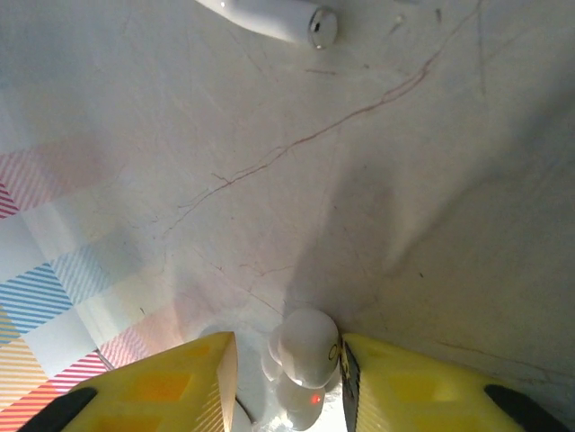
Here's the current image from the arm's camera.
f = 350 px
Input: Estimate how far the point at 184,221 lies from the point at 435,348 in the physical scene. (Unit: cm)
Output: It's about 9 centimetres.
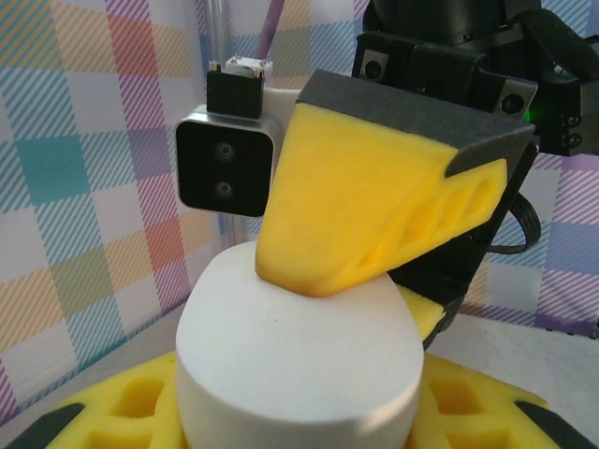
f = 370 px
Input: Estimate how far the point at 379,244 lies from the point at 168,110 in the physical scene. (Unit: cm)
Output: It's about 71 centimetres.
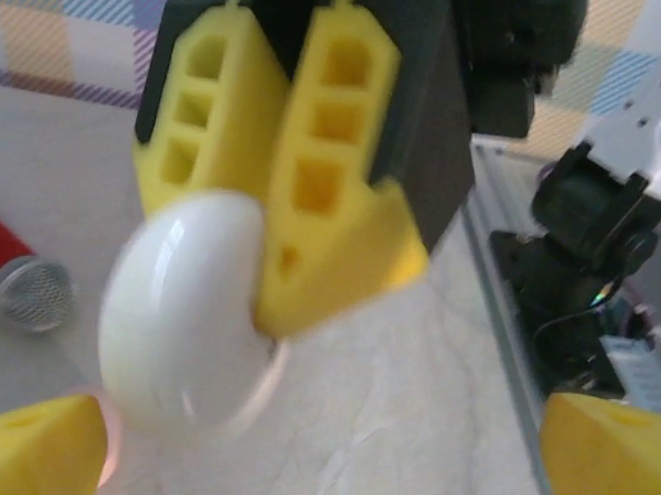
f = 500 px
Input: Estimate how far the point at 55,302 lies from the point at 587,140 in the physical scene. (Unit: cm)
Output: It's about 40 centimetres.
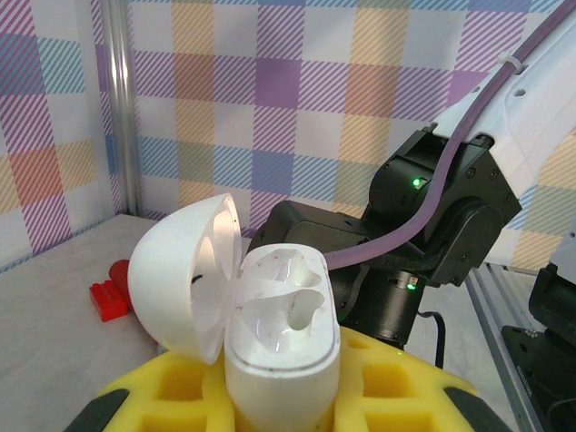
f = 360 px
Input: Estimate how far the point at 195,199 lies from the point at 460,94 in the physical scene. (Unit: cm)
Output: It's about 57 centimetres.
